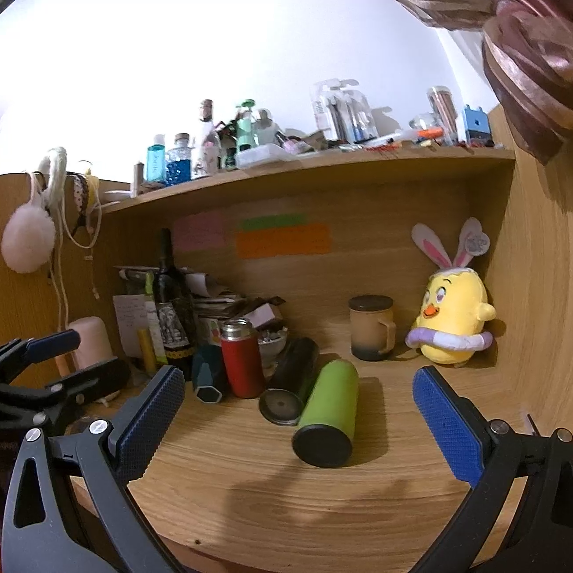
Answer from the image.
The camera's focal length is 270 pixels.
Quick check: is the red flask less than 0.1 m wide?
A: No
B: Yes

B

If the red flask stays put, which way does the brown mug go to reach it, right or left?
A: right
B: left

B

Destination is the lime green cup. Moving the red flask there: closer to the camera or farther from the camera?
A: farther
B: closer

B

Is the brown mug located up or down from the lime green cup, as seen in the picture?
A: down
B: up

B

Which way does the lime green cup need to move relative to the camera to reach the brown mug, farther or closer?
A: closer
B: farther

B

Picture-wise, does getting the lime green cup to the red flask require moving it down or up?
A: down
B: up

B

